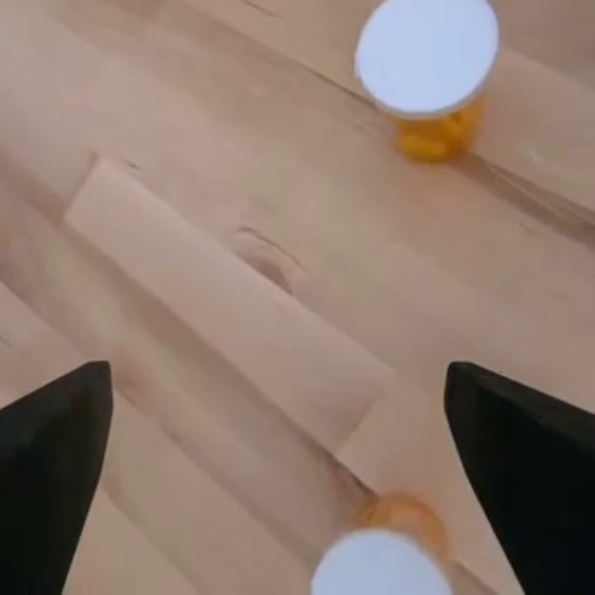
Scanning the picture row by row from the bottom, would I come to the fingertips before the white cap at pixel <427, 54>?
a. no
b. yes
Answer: b
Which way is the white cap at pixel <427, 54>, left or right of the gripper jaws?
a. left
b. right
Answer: b
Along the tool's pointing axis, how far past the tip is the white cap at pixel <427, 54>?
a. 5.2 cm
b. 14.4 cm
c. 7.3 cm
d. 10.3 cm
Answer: d
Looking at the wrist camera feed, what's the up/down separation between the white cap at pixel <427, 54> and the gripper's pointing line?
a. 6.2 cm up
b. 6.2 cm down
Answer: a
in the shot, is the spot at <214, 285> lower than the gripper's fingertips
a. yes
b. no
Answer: b
